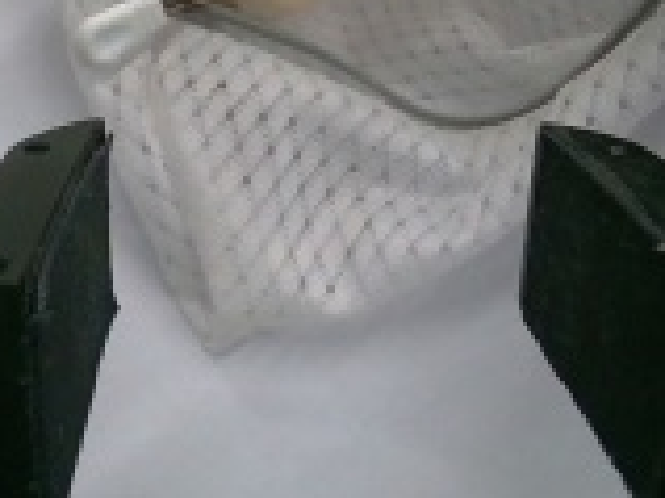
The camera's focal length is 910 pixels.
which of pixel (173, 487) and pixel (48, 257) does the camera see from farther away
Pixel (173, 487) is farther.
Pixel (286, 131) is how far from the camera?
It's roughly 18.6 centimetres from the lens.
How far from pixel (110, 14) is pixel (173, 487)?
About 9.1 centimetres.
Compute the depth of pixel (110, 14) in camera coordinates.
Pixel (110, 14) sits about 17.1 centimetres away.
